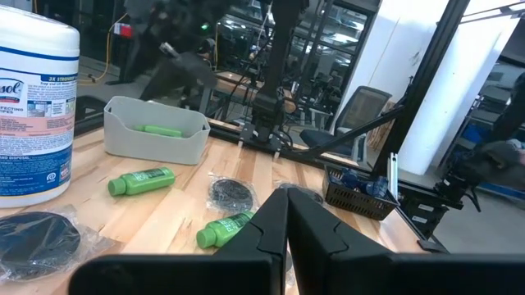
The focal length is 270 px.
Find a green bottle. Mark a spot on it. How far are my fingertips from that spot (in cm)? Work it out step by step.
Where the fingertips would meet: pixel (288, 196), depth ~ 11.0 cm
Green bottle: pixel (137, 183), depth ~ 39.6 cm
Forward = object depth - fingertip depth = 39.6 - 11.0 = 28.6 cm
Right of the fingertips ~ -20.0 cm
Down from the fingertips ~ 3.0 cm
Total distance = sqrt(forward**2 + right**2 + down**2) = sqrt(28.6**2 + (-20.0)**2 + 3.0**2) = 35.0 cm
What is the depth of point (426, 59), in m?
0.68
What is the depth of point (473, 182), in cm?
75.5
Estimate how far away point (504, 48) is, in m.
3.41
